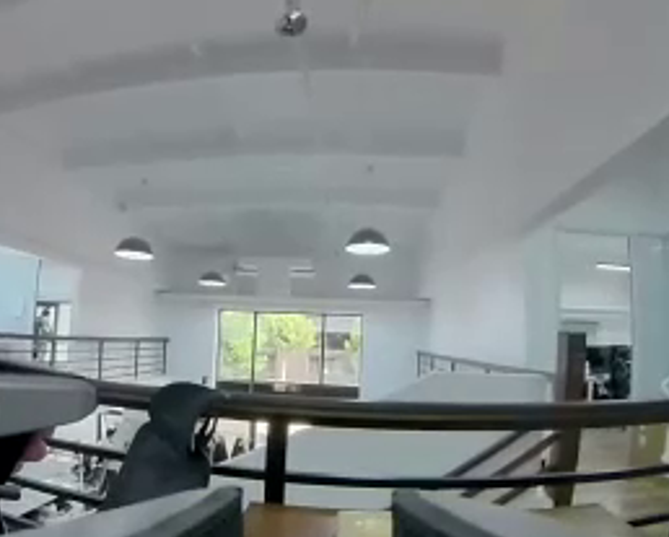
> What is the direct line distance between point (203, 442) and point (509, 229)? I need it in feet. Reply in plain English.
10.1 ft
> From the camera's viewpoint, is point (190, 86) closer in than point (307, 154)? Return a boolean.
True
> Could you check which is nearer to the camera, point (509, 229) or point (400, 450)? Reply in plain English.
Point (400, 450) is closer to the camera.
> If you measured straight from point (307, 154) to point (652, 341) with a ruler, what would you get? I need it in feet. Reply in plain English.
approx 13.9 ft
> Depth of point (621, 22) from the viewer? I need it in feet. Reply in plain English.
Roughly 5.1 ft.
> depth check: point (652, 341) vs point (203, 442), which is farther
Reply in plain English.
Point (652, 341) is further.
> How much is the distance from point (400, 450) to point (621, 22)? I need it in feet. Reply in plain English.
Best guess: 9.0 ft.
